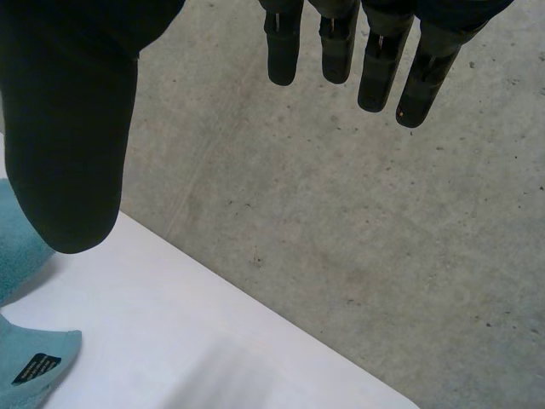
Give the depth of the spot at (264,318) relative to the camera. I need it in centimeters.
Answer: 66.7
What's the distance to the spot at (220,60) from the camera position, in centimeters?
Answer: 69.1
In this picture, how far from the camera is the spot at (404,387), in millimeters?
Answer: 662
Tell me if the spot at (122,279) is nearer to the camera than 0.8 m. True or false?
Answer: True
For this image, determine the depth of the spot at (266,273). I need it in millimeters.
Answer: 709
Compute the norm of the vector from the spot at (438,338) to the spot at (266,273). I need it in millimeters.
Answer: 358
